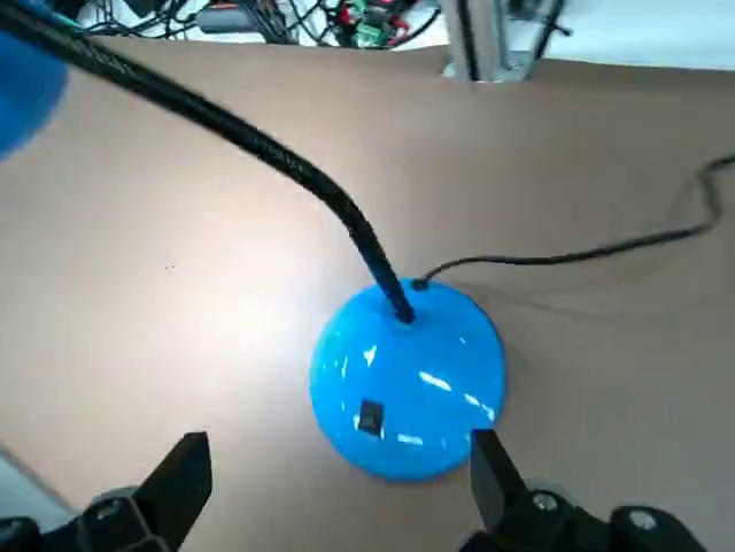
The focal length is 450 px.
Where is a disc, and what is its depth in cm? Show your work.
Position in the image: (402, 391)
Opposite edges: (407, 280), (407, 480)
Size in the image = 480 - 280 = 200 px
Actual size ≈ 13.6 cm
Distance = focal length × actual size / size in the image = 450 × 13.6 / 200 = 30.6 cm
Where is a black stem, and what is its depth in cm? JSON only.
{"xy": [21, 22], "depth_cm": 11.2}
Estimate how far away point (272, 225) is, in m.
0.41
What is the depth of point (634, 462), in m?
0.25
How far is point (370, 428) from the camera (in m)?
0.29
